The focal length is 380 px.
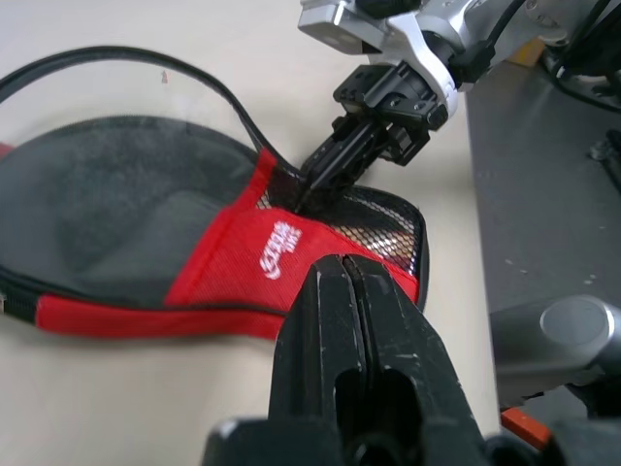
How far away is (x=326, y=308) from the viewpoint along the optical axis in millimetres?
68

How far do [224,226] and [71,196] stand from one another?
0.282 feet

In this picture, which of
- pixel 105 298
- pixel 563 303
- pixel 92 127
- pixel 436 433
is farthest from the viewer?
pixel 563 303

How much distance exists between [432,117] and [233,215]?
0.123 metres

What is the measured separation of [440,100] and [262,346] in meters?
0.168

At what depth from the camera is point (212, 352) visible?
190mm

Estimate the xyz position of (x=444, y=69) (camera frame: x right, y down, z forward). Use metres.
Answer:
(0.076, -0.094, 0.213)

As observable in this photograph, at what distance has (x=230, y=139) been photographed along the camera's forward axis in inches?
10.39

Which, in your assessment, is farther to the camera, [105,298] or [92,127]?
[92,127]

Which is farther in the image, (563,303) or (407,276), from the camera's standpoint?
(563,303)

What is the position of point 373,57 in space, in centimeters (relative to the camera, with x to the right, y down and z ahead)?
(3.8, -10.7, 22.7)

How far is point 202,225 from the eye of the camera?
213 mm

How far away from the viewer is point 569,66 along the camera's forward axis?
0.225 meters

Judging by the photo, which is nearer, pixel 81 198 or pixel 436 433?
pixel 436 433

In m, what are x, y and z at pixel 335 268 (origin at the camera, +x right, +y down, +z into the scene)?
(0.005, 0.007, 0.082)

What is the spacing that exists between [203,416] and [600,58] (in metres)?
0.299

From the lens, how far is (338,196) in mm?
246

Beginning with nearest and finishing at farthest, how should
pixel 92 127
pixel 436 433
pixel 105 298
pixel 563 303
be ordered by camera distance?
pixel 436 433 → pixel 105 298 → pixel 92 127 → pixel 563 303

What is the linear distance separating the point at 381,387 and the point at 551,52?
0.915ft

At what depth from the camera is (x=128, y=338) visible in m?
0.188

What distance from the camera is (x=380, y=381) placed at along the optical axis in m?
0.059

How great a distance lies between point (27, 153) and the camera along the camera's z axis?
0.219 meters
